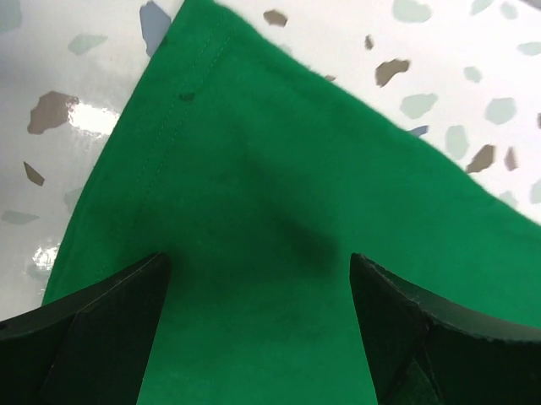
**Question:** Along the direction of approach, how far does the green cloth at column 241, row 166 lie ahead of the tips in cm? No need to be exact.
**Answer:** The green cloth at column 241, row 166 is 3 centimetres ahead.

